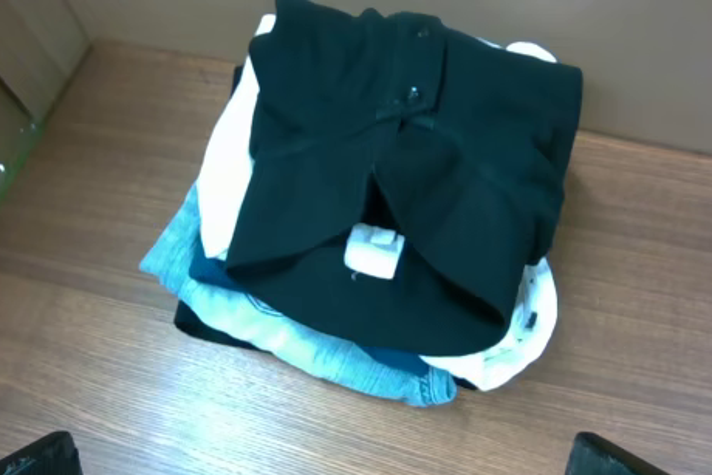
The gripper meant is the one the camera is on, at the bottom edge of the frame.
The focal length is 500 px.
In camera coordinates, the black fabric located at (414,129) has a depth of 0.266 metres.
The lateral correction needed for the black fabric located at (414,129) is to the right.
